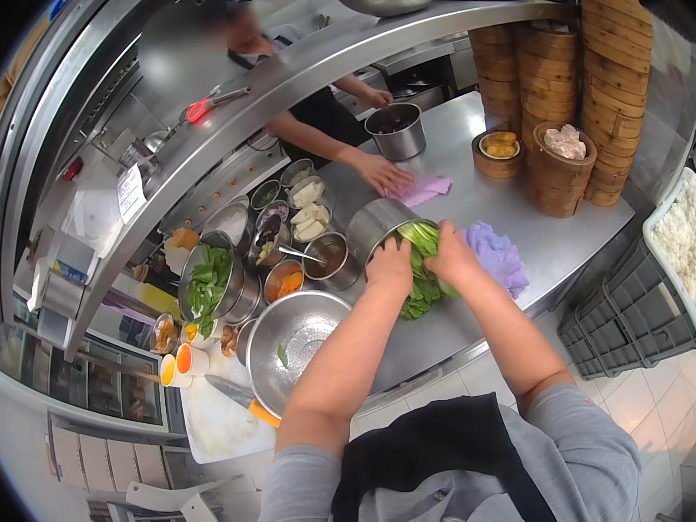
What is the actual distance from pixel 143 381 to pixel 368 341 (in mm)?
1926

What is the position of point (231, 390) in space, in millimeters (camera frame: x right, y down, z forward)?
(-321, 345, 615)

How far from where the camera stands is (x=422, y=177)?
692 mm

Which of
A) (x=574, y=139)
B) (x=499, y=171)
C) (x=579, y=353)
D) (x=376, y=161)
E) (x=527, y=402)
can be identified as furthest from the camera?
(x=579, y=353)

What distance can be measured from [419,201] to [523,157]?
315 millimetres

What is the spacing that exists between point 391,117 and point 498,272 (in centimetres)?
60.7

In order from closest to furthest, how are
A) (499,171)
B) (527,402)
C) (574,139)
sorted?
(527,402), (574,139), (499,171)

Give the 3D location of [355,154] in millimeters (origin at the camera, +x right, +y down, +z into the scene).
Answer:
(18, -297, 708)

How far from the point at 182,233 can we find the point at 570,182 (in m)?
0.999

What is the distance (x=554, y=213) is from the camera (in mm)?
484

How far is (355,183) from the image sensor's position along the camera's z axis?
840 millimetres

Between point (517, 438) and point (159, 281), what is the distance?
1020 millimetres

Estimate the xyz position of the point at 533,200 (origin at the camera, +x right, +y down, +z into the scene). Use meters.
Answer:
(0.449, -0.153, 0.531)

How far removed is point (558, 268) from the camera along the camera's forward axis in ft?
1.381

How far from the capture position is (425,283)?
49.4 centimetres

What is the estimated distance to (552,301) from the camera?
997 mm

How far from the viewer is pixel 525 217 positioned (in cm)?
56.0

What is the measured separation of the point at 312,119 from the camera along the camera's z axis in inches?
35.30

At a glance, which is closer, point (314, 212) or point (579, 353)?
point (314, 212)

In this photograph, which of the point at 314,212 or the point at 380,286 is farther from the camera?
the point at 314,212

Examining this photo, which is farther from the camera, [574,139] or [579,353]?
[579,353]

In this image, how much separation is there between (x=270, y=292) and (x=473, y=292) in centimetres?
49.2

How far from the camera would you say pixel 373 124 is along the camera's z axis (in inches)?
30.05
